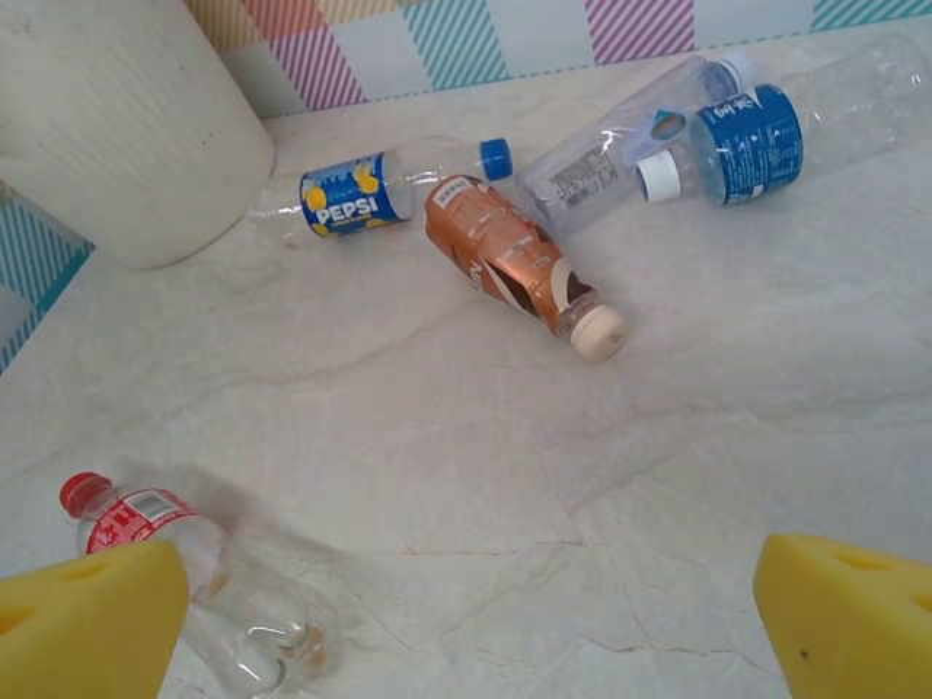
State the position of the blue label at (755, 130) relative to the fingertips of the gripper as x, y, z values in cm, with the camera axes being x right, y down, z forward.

(17.2, -16.5, 24.0)

